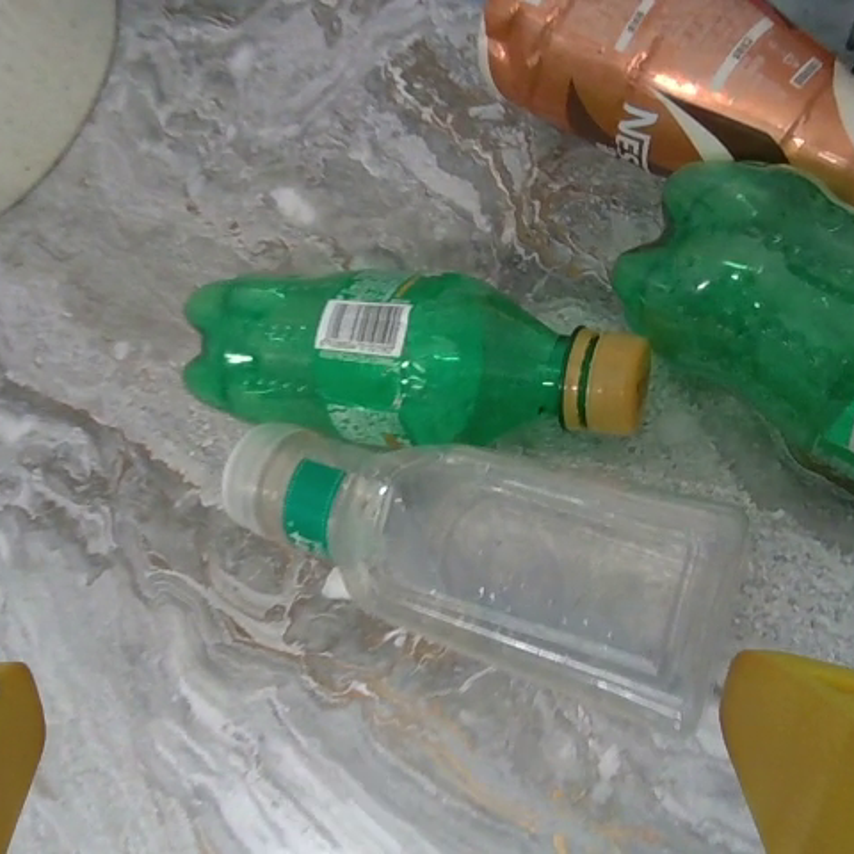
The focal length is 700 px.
Quick check: is the gripper on the right side of the orange-brown bottle at [675, 84]? Yes or no? Answer: no
which direction does the green label at [314, 484] need to be dragged to reach the orange-brown bottle at [675, 84], right or left? Answer: right
vertically in the picture, does the orange-brown bottle at [675, 84] go down or up to reach the green bottle at [394, 360]? Answer: down
Moving forward 9 inches, would the gripper's fingertips stop short of the green bottle at [394, 360]? Yes or no? Answer: no
Is the green bottle at [394, 360] sitting left or right of the orange-brown bottle at [675, 84] in the photo? Answer: left
Moving the orange-brown bottle at [675, 84] toward the green label at [314, 484]: up or down, as seen in the picture? Answer: down
